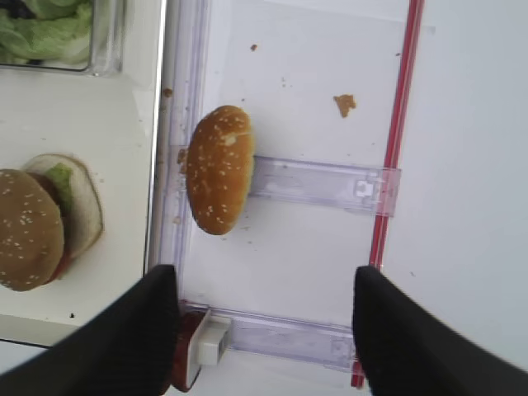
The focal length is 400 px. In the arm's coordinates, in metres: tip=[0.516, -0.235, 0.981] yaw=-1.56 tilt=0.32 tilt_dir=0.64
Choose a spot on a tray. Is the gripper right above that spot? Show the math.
Tray: pixel (124, 165)
Where the gripper would land: (314, 195)
Gap right in the image ~ -0.159 m
Gap up in the image ~ 0.023 m
Image right, in the arm's axes = (cos(yaw), sin(yaw)) = (cos(-1.56), sin(-1.56)) = (0.011, -1.000)
Image up, in the arm's axes = (-sin(yaw), cos(yaw)) = (1.000, 0.011)
Move = gap right * image right + gap up * image up = -0.159 * (0.011, -1.000) + 0.023 * (1.000, 0.011) = (0.021, 0.159) m
Goal = tip + move = (0.516, -0.235) + (0.021, 0.159) = (0.537, -0.076) m
Length of the move = sqrt(0.021**2 + 0.159**2) = 0.160 m
Lined up (within 0.02 m)? 0.160 >= 0.02, so no
